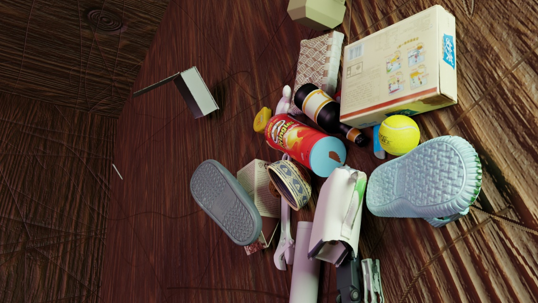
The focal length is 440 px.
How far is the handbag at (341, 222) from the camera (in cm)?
72.4
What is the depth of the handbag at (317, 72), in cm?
98.2
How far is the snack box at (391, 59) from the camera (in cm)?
74.1
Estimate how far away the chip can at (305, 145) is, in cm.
92.9
